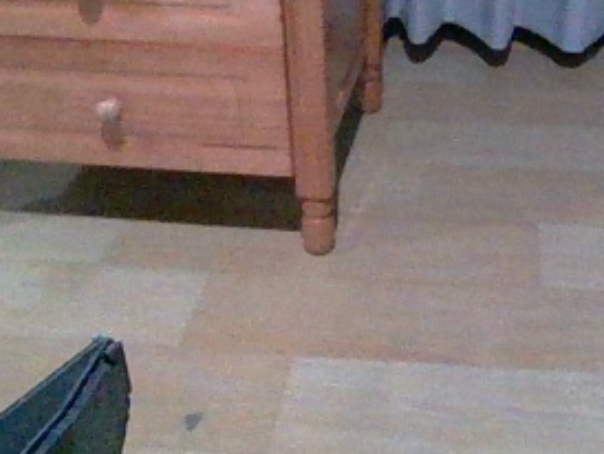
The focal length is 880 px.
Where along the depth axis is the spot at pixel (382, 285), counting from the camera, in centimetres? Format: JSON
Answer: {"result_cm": 96.6}
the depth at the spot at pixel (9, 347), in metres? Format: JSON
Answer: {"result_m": 0.926}
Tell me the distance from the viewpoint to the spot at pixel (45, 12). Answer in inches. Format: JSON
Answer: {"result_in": 34.1}
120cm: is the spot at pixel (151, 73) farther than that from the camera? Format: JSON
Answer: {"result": false}
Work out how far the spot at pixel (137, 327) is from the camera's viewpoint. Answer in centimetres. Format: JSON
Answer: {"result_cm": 94.0}
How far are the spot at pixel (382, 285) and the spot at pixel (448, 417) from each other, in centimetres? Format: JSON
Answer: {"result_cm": 20.4}
